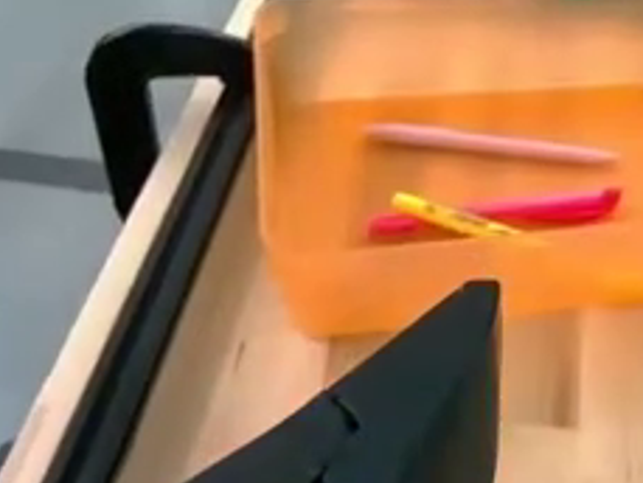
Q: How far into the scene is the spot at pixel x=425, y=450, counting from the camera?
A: 6.7 cm.
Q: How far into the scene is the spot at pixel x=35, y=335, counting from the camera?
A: 149.0 cm.
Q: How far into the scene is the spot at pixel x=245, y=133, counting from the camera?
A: 51.5 cm.
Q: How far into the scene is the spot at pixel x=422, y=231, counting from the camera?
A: 46.9 cm.
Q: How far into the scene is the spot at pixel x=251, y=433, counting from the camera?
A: 40.7 cm.
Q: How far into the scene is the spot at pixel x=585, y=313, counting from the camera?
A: 43.4 cm.
